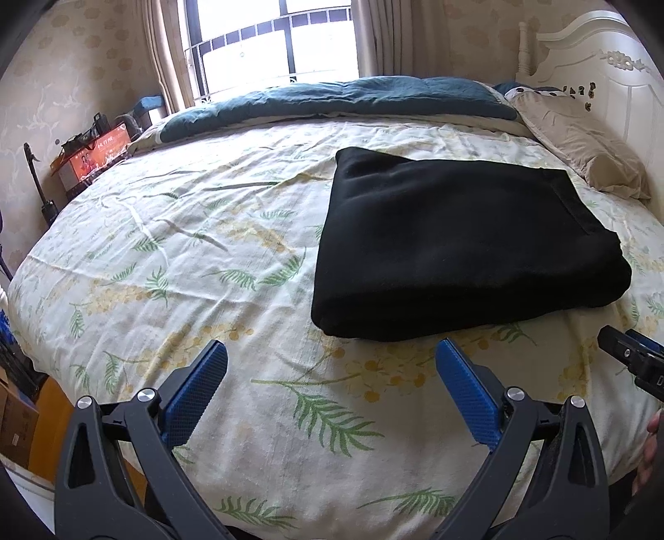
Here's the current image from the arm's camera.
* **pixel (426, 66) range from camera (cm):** 107.2
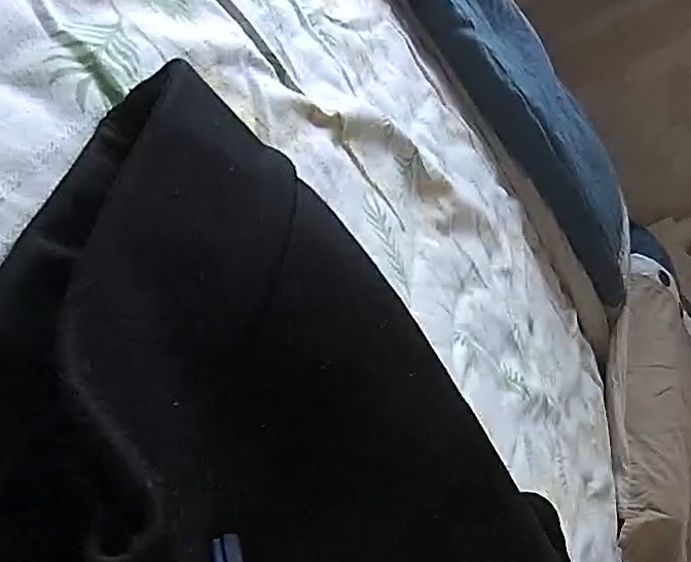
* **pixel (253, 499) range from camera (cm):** 13.1
